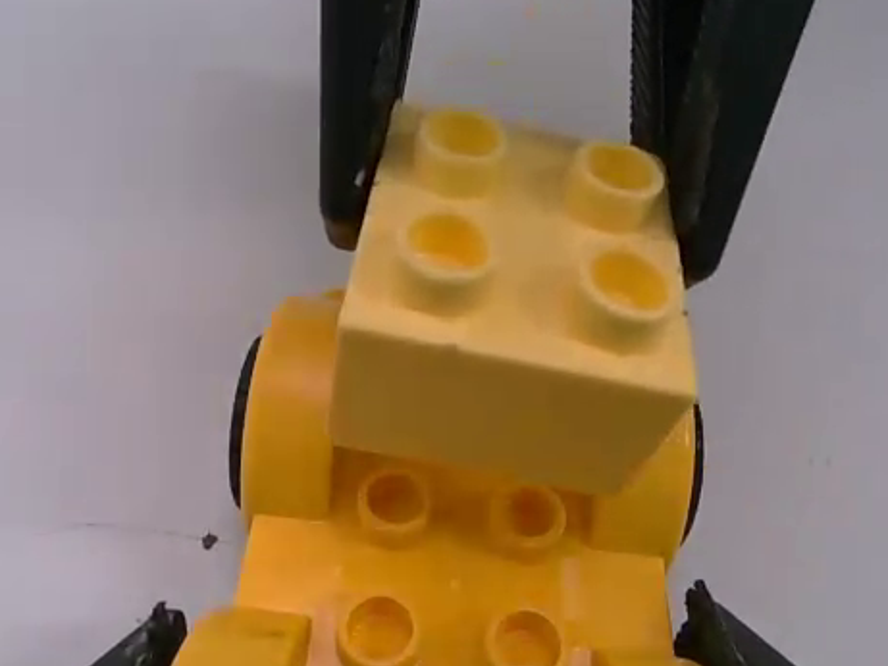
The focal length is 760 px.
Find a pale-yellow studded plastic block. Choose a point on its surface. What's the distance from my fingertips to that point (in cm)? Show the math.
Where the fingertips would meet: pixel (415, 653), depth ≈ 9.5 cm
Pale-yellow studded plastic block: pixel (511, 395), depth ≈ 7.0 cm
Ahead = object depth - fingertip depth = 7.0 - 9.5 = -2.5 cm
Right of the fingertips ≈ 0.9 cm
Down from the fingertips ≈ -3.3 cm
Total distance = sqrt(ahead^2 + right^2 + down^2) = sqrt((-2.5)^2 + 0.9^2 + (-3.3)^2) = 4.2 cm
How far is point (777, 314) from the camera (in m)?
0.149
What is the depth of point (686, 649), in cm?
8.5
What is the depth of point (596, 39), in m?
0.216
